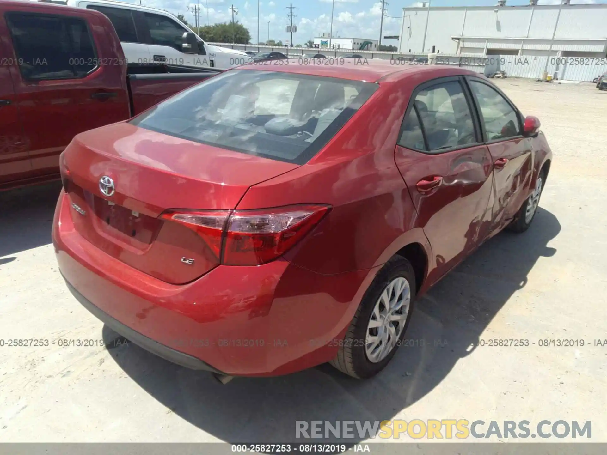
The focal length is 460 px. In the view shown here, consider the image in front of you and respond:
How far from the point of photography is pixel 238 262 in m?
1.82

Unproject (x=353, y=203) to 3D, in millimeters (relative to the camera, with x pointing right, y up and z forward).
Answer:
(226, 109, 2057)

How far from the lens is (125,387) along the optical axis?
2.47 meters

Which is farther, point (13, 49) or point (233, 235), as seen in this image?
point (13, 49)

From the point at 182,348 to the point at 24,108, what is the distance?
132 inches

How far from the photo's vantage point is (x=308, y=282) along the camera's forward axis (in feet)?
6.27

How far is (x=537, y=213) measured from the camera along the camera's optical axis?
5609 mm

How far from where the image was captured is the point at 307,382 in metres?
2.59

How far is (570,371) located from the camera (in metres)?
2.85

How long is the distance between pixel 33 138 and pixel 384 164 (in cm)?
351

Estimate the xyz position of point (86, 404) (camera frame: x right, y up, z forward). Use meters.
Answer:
(-1.12, -0.91, 2.35)

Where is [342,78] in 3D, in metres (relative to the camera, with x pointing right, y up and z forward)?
(0.23, 0.87, 2.66)

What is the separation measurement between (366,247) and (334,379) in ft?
3.07

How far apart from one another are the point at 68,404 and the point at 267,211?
154cm

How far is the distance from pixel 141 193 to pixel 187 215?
0.88 feet

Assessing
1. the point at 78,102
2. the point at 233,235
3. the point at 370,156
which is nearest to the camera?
the point at 233,235

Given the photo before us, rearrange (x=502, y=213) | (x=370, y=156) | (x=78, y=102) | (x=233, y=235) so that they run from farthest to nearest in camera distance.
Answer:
(x=78, y=102) → (x=502, y=213) → (x=370, y=156) → (x=233, y=235)

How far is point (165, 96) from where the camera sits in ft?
17.4

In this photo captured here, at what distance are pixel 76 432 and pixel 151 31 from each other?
8.53 meters

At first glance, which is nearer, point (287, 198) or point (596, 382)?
point (287, 198)

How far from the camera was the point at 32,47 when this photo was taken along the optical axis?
166 inches

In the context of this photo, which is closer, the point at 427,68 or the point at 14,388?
the point at 14,388

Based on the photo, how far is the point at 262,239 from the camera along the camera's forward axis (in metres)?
1.79
